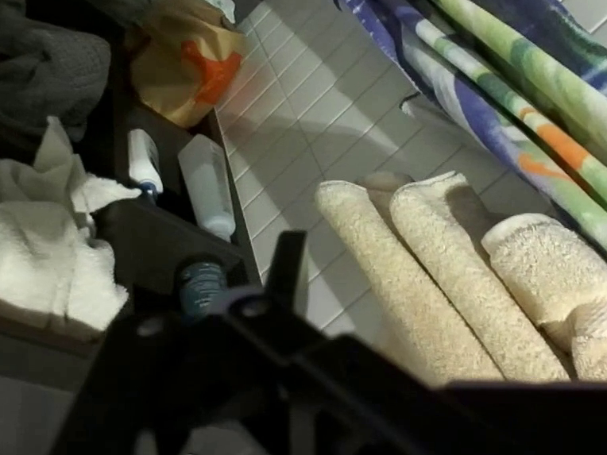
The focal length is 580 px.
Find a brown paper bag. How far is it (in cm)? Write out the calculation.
Position in the image: (184, 45)
Opposite edges: (136, 26), (227, 87)
Apparent size = sqrt((227 - 136)**2 + (87 - 26)**2) = 110 px
Physical size ~ 19.4 cm
Depth = focal length * physical size / apparent size = 580 * 19.4 / 110 = 102.3 cm
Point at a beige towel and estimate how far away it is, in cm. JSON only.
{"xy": [558, 278], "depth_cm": 39.8}
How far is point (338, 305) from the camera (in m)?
0.71
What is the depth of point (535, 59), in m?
0.47
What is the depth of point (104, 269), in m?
0.57
